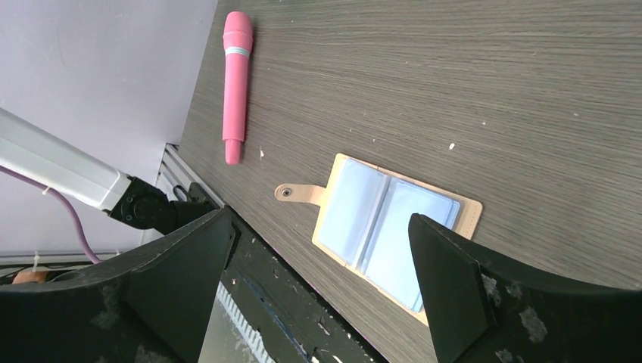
* **point 352,53 distance from viewpoint:** 35.6 cm
* **depth at point 176,318:** 9.7 cm
* **camera-to-point 609,156 distance:** 19.2 cm
* **point 117,211 depth from viewpoint:** 42.6 cm
